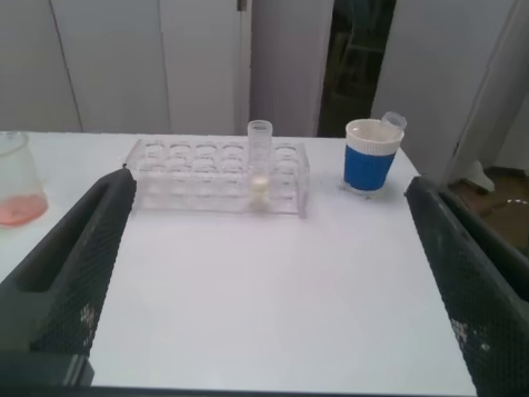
(1) How wide does the hand have to open to take the blue paper cup @ [375, 136]?
Solution: 0.06 m
(2) What size is the blue paper cup @ [375, 136] along its longest edge?
Solution: 0.10 m
